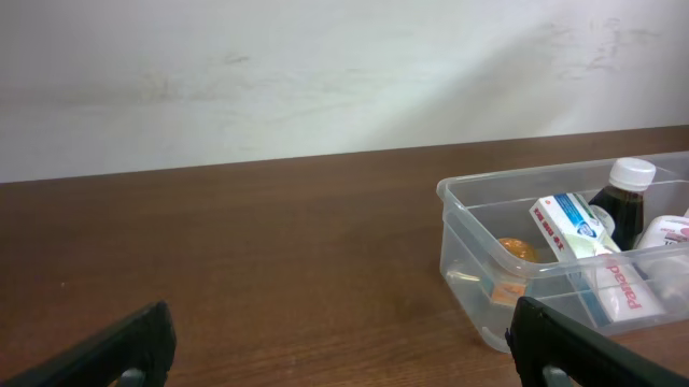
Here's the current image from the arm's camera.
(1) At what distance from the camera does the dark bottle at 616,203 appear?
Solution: about 13 inches
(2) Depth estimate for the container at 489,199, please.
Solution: about 13 inches
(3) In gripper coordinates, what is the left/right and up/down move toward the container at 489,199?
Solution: 5 inches to the right, then 3 inches down
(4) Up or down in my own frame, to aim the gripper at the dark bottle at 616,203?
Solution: down
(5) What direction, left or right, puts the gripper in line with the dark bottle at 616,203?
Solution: right
